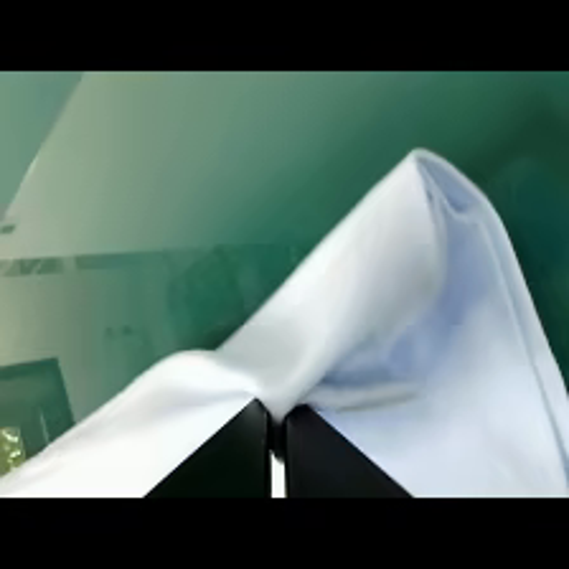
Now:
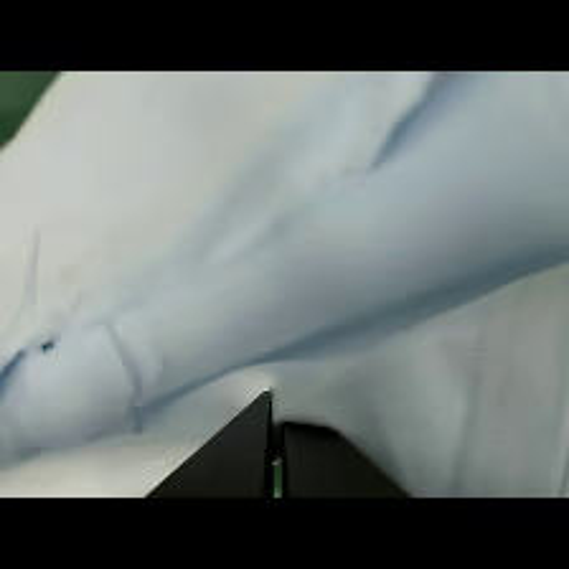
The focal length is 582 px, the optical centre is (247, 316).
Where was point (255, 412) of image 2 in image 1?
on the gripper
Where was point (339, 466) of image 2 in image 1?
on the gripper
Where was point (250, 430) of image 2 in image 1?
on the gripper
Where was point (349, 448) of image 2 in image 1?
on the gripper
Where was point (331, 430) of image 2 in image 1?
on the gripper
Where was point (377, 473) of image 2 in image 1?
on the gripper
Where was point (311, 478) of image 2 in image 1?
on the gripper
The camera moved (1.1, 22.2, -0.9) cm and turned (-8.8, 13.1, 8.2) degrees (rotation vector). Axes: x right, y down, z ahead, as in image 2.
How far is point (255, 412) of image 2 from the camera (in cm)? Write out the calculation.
Same point in image 1: it moves with the camera, so can't triangulate
Estimated depth ≈ 14.8 cm
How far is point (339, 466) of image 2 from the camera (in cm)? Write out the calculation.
Same point in image 1: it moves with the camera, so can't triangulate
Estimated depth ≈ 11.6 cm
